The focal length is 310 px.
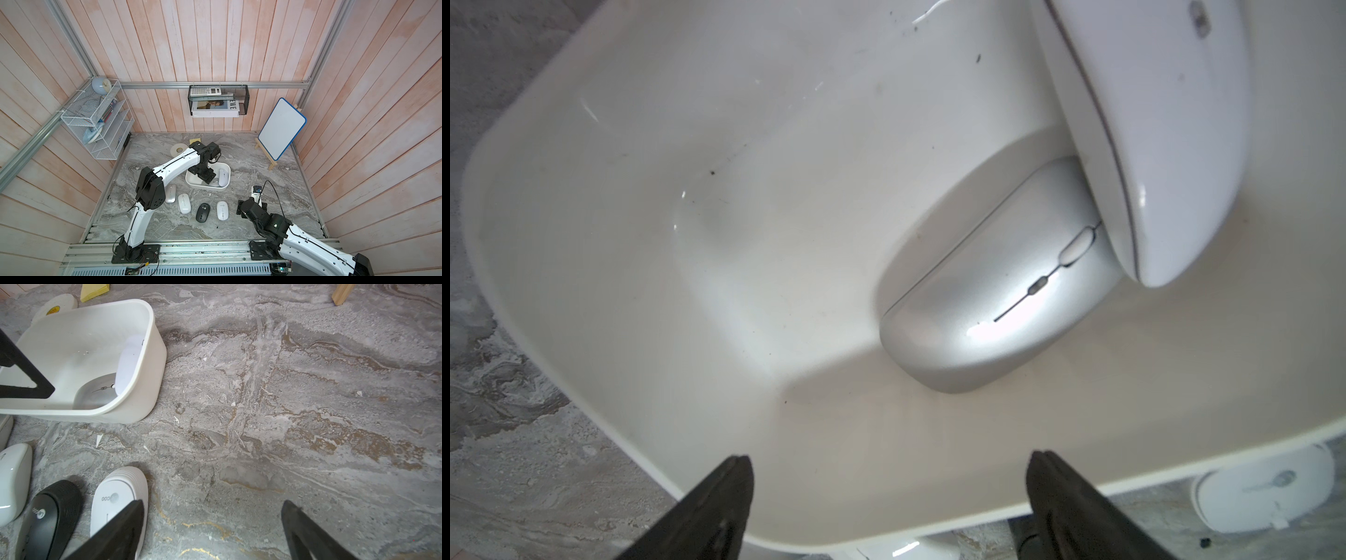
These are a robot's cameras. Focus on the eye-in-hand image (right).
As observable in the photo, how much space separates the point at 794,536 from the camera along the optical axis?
145mm

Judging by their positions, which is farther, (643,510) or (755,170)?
(643,510)

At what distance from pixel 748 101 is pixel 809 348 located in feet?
0.36

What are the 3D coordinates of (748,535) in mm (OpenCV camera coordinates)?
(-64, 106, 142)

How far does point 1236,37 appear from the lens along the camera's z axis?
88 millimetres

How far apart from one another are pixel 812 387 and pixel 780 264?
7.2 centimetres

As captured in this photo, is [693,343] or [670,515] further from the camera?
[693,343]

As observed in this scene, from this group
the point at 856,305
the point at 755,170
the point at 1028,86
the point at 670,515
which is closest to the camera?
the point at 670,515

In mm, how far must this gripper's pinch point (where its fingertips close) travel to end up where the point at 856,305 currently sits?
76

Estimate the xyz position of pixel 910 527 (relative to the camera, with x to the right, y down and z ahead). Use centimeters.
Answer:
(0.9, 9.3, 13.0)

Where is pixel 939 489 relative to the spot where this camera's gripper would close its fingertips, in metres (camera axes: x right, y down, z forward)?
(0.021, 0.031, 0.040)

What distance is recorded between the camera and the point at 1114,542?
60mm

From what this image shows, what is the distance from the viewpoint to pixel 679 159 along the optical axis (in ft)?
0.43

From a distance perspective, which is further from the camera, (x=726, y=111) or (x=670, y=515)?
(x=726, y=111)

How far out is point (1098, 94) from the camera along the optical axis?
8.8 cm

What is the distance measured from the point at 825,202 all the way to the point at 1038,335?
0.11 m

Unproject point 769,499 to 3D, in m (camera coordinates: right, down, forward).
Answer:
(-0.060, 0.099, 0.156)

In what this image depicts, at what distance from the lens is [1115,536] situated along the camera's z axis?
0.06 meters

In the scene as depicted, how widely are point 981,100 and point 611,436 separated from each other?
7.30 inches

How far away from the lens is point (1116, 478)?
107 millimetres

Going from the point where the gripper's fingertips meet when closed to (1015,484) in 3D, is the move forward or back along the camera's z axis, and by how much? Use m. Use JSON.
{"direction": "forward", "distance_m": 0.027}

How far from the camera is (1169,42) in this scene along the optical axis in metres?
0.08

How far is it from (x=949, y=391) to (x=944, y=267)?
6.1 cm

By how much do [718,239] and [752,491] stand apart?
103mm

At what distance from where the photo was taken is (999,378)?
15.7 centimetres

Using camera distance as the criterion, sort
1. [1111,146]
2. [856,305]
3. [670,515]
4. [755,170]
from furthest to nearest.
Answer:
[856,305] > [755,170] > [1111,146] > [670,515]

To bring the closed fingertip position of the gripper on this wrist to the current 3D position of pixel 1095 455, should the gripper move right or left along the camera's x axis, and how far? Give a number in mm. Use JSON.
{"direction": "right", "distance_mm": 75}
